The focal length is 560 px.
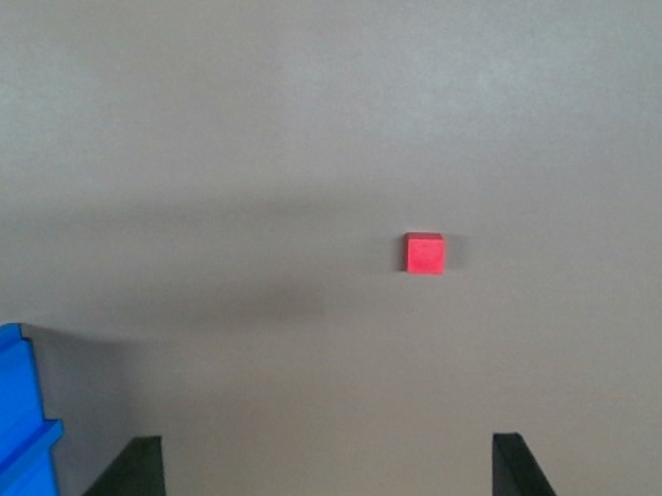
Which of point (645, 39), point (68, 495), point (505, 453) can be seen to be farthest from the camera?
point (68, 495)

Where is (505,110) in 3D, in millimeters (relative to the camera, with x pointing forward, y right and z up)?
(540, 173, 136)

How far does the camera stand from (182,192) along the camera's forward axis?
581 mm

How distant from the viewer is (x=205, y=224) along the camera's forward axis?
0.59 meters

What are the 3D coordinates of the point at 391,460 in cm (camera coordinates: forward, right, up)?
(63.0, 6.9, -24.1)

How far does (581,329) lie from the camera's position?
22.89 inches

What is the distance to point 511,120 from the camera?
0.54 meters

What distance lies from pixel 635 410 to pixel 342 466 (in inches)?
13.08

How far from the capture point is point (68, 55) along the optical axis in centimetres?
56.0

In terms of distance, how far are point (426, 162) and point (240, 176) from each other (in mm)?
189

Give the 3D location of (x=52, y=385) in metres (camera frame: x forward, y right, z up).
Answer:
(0.639, -0.309, -0.153)

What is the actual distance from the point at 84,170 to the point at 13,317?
18.5cm

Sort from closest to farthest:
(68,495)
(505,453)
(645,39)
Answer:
1. (505,453)
2. (645,39)
3. (68,495)

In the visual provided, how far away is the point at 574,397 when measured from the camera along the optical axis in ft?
1.96

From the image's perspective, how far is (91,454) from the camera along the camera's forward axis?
2.148ft

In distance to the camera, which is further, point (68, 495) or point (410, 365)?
point (68, 495)

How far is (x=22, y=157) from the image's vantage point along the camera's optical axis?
23.04 inches

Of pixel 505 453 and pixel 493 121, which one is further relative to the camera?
pixel 493 121

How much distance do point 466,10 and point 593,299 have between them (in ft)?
1.06

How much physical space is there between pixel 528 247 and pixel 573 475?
273 millimetres

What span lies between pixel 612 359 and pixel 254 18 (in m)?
0.51

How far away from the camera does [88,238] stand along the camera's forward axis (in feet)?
1.96

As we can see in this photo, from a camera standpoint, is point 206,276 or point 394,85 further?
point 206,276
